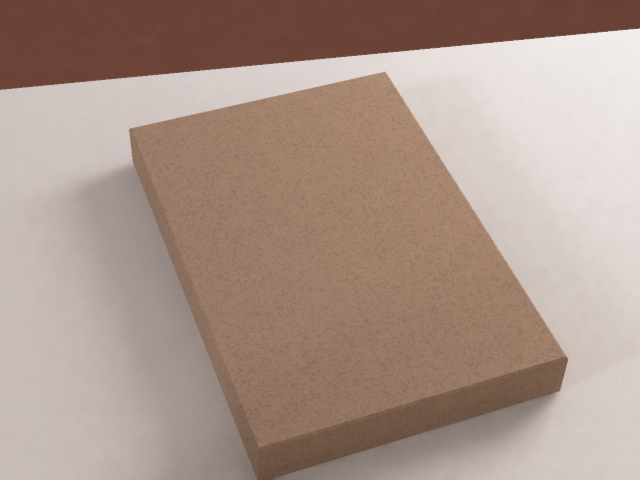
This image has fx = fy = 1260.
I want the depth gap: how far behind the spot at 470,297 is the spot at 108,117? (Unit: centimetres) About 9.3 centimeters.
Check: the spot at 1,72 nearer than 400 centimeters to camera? Yes
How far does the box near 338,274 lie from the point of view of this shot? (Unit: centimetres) Roughly 45.7 centimeters.
